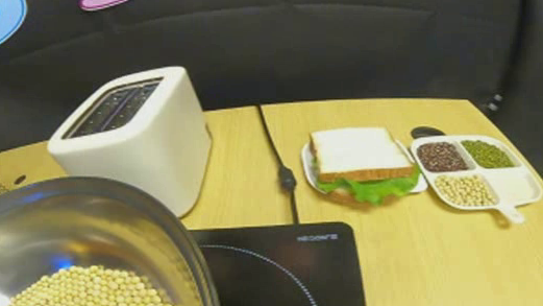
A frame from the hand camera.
Q1. Tell me the distance from the viewpoint to point [107, 228]. Use mm.
A1. 190 millimeters

Q2. Is point [244, 14] less than 400 millimeters out from the lens? (Y/N)
A2. N

Q3. Say whether point [50, 292] sits closer to the lens than point [305, 96] does. (Y/N)
A3. Y

Q4. How far back from the lens is point [229, 252] in mm?
A4. 250 millimeters

Q5. What's the depth to point [293, 275] in mm?
A5. 228 millimeters

Q6. How far is point [300, 249] from me, looking through this camera in mm?
A6. 251 millimeters

